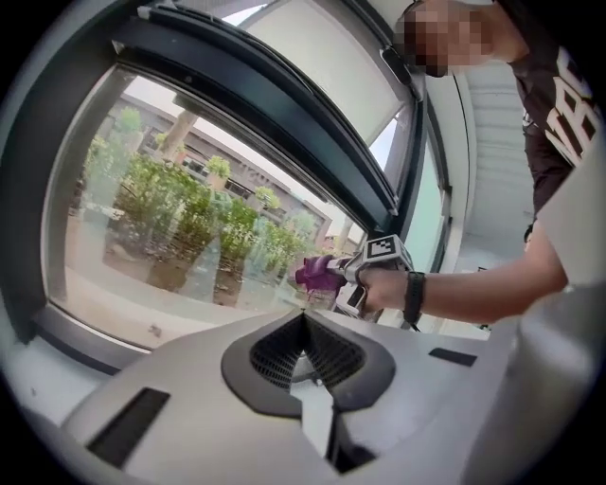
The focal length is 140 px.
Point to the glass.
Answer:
(160, 237)

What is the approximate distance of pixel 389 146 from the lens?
0.551 metres

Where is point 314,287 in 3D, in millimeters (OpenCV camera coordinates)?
(29, 118, 352)

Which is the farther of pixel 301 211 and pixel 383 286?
pixel 301 211

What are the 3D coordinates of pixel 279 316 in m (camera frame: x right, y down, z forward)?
(-0.016, 0.053, 0.092)

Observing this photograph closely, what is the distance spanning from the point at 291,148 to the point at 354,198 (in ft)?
0.612

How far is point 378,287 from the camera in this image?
20.5 cm

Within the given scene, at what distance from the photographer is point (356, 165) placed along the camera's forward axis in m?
0.301

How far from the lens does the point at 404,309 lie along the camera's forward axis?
16.5cm

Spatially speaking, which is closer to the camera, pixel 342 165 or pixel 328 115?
pixel 328 115

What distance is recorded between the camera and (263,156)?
11.04 inches

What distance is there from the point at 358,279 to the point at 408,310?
9.2cm

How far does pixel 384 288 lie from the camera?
0.196 m

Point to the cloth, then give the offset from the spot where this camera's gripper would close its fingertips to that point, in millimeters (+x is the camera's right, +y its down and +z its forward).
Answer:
[317, 274], offset (27, 28, 236)

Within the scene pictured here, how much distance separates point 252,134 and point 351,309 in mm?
368

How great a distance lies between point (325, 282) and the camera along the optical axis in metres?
0.336

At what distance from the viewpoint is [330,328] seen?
76 mm

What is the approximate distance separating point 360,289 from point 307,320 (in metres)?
0.166
